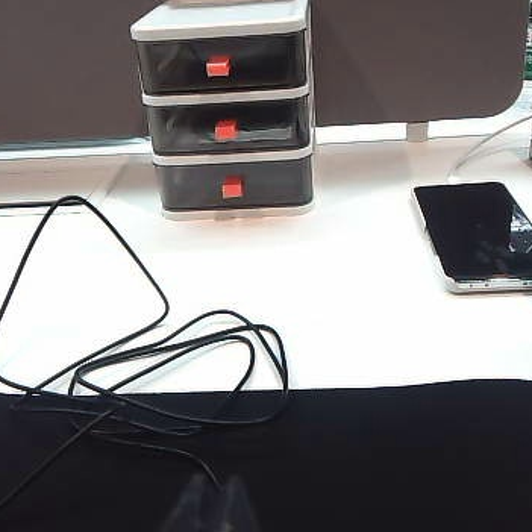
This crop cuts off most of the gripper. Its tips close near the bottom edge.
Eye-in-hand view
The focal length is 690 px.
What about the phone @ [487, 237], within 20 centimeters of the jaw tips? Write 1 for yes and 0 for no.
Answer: 0
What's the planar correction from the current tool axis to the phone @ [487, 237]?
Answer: right 14.7 centimeters; down 17.4 centimeters
